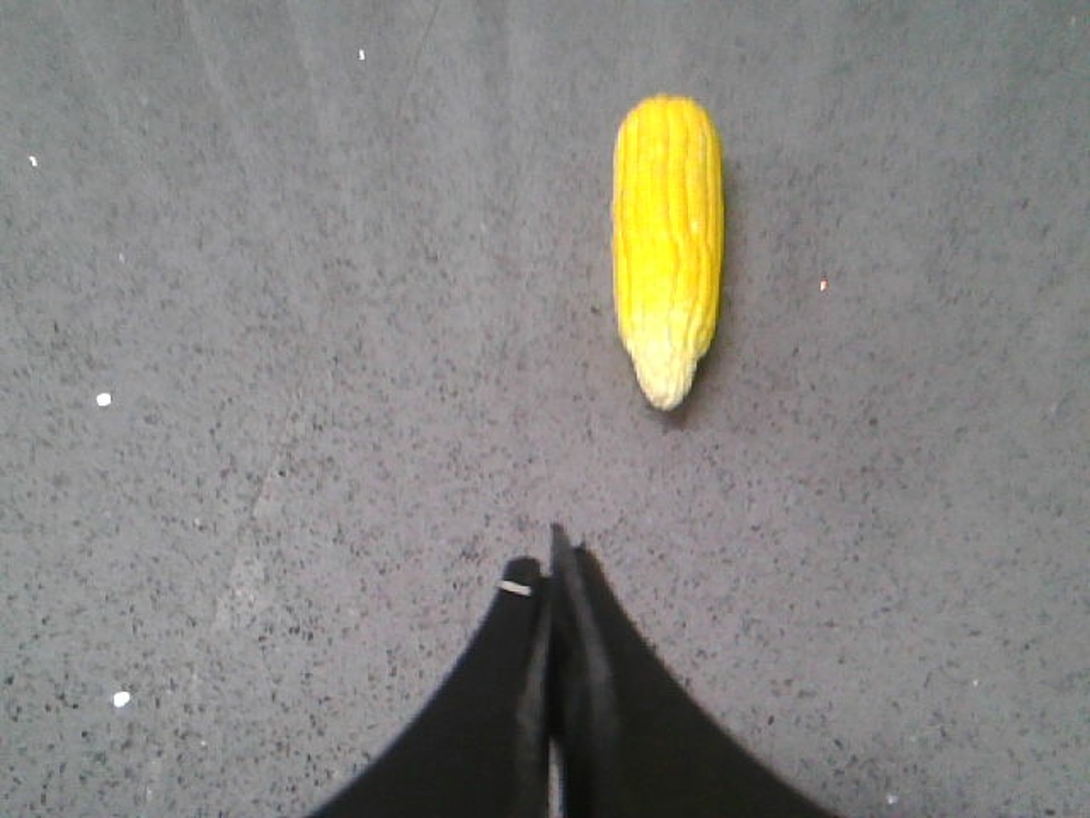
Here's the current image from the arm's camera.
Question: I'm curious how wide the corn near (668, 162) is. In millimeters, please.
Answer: approximately 46 millimeters

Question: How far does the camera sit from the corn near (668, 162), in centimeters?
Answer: approximately 38.0 centimeters

